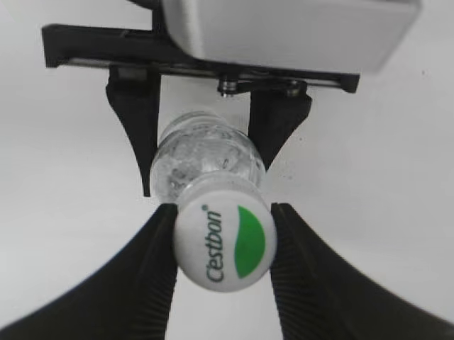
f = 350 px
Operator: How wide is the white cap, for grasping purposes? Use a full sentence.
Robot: A gripper closing on the white cap needs an opening of about 2.9 cm.
